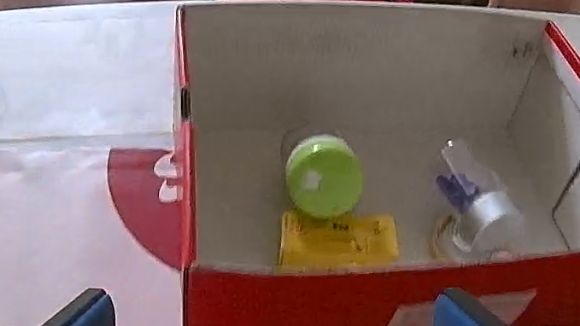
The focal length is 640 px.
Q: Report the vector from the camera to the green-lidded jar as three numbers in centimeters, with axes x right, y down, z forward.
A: (2.7, 1.6, 37.4)
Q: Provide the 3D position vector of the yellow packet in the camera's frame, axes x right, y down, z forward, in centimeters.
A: (3.7, 5.6, 38.1)
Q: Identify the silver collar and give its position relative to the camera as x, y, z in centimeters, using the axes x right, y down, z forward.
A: (12.9, 3.6, 39.2)
